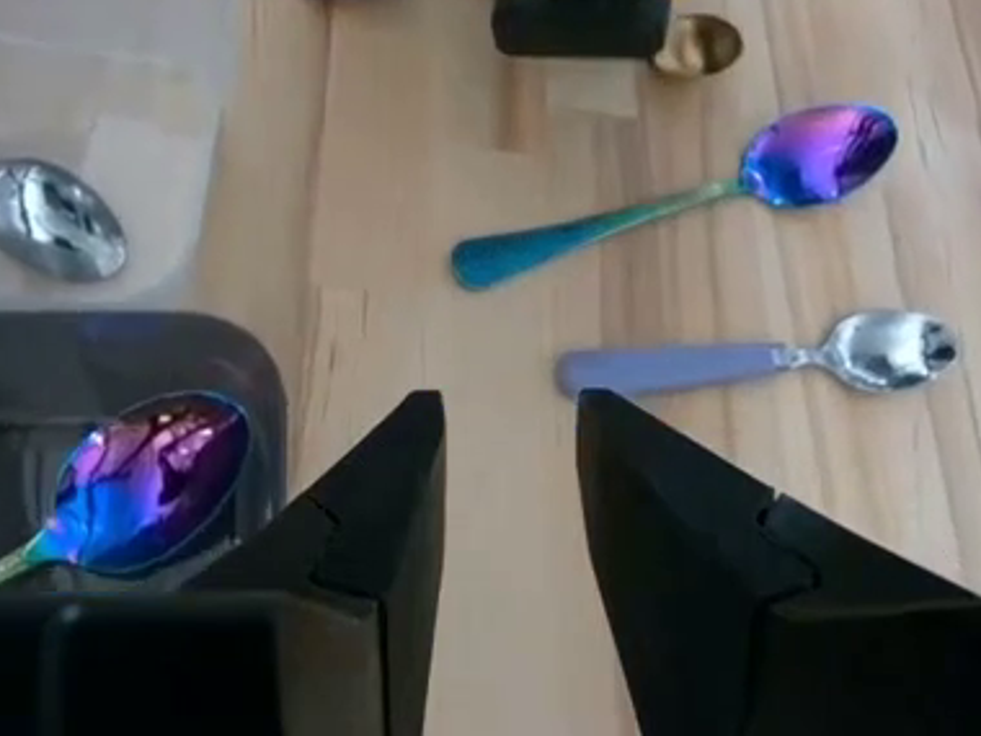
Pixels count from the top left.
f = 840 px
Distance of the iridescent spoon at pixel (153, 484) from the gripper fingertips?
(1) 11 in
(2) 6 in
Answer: (2) 6 in
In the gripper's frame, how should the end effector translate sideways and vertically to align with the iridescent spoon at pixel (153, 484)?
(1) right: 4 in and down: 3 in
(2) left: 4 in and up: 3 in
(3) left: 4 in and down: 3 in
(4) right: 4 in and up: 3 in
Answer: (3) left: 4 in and down: 3 in
